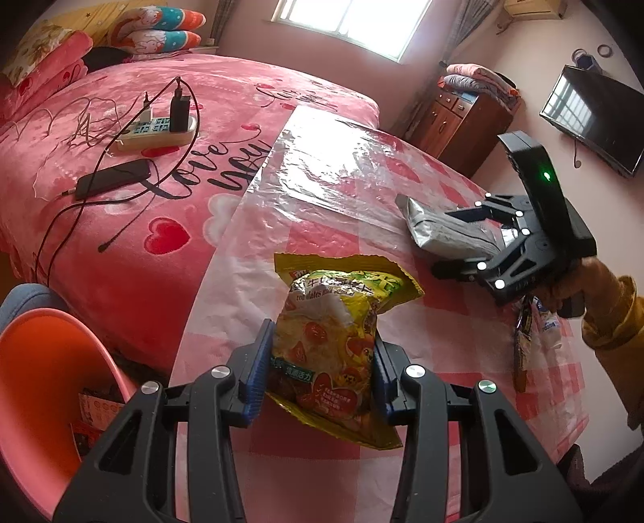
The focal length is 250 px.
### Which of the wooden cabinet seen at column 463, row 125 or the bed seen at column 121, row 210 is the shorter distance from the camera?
the bed

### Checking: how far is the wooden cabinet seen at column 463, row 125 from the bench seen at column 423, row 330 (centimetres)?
162.6 centimetres

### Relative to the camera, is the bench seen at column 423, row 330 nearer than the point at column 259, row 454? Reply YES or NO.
NO

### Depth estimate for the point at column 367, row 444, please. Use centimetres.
7.5 centimetres

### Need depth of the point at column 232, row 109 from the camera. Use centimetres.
53.3 centimetres

